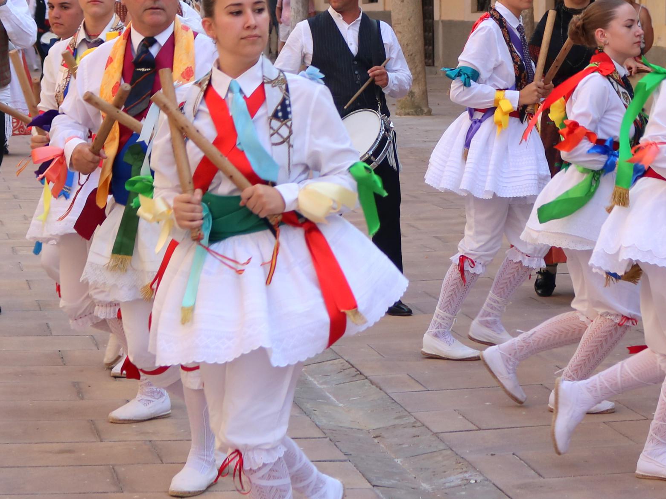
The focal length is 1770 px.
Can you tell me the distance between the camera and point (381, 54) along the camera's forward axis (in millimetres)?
7977

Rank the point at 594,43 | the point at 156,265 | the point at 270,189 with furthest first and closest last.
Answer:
the point at 594,43, the point at 156,265, the point at 270,189

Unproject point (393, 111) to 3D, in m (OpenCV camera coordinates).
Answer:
(0.71, -1.62, 20.74)

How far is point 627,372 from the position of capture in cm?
548

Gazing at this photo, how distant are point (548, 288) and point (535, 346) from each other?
2534mm

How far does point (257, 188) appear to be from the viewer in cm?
421

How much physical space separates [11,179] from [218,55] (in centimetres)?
1051

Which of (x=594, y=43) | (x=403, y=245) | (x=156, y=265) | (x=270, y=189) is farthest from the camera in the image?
(x=403, y=245)

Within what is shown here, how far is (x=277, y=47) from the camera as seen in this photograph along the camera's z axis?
28717mm

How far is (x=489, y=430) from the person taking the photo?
20.1 feet

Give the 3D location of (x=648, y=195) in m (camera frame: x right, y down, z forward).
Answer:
(0.96, -0.16, 5.33)

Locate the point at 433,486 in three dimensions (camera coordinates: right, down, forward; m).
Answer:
(0.31, 0.74, 5.51)

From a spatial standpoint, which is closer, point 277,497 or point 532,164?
point 277,497

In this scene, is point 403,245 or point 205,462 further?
point 403,245

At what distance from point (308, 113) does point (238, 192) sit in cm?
28

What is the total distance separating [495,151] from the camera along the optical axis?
23.7 feet

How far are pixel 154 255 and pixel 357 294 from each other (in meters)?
1.06

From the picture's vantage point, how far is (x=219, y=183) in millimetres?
4340

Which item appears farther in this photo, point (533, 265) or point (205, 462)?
point (533, 265)

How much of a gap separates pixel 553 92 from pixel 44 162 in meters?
1.79

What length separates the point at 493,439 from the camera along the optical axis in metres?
5.99

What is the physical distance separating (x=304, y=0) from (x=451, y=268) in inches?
641

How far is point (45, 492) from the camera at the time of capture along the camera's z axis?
531 cm
